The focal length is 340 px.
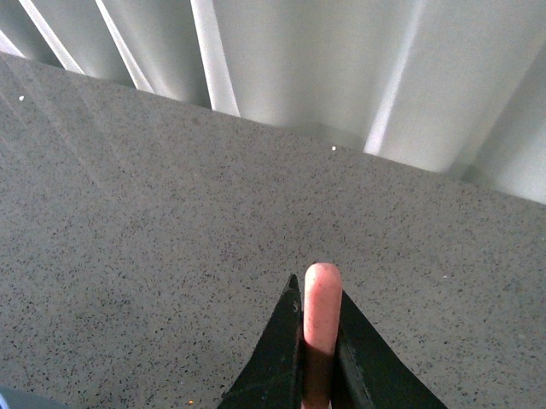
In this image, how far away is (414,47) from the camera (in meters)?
0.264

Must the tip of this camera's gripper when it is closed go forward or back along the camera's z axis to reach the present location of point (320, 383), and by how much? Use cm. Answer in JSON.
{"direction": "back", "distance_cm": 2.4}

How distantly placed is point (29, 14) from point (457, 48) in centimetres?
50.7

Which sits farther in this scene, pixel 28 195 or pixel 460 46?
pixel 28 195

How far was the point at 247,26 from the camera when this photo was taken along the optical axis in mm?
314

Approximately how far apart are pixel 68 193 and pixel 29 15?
261 mm

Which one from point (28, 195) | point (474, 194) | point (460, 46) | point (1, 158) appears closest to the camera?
point (460, 46)

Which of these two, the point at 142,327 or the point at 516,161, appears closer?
the point at 142,327

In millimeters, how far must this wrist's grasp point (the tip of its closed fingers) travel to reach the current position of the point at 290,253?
215

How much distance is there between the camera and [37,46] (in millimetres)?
499

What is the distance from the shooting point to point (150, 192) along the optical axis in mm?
366

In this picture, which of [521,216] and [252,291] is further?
[521,216]

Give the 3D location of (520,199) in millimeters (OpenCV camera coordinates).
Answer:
(246, -9, 334)

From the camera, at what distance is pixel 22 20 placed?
46.8 cm

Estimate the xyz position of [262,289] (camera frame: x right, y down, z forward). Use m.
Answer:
(-0.010, 0.070, 0.296)

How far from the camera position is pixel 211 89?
407 mm

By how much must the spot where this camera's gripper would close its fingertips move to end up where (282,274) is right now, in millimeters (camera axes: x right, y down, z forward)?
(1, 36, 203)

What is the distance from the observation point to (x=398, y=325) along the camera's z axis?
10.77 inches

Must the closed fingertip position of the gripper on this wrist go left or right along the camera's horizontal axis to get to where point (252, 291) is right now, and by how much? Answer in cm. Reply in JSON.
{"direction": "left", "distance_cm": 2.6}

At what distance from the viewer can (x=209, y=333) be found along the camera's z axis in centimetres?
27.8

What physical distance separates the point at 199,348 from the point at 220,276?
6.3 centimetres

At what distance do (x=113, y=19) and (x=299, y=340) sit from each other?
42.0cm

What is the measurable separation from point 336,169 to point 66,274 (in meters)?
0.287

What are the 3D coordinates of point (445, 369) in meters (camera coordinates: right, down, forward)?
(0.130, 0.121, 0.254)

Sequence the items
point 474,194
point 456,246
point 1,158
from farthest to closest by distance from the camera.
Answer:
1. point 1,158
2. point 474,194
3. point 456,246

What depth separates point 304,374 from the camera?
0.077 m

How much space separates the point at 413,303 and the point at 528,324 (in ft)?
0.290
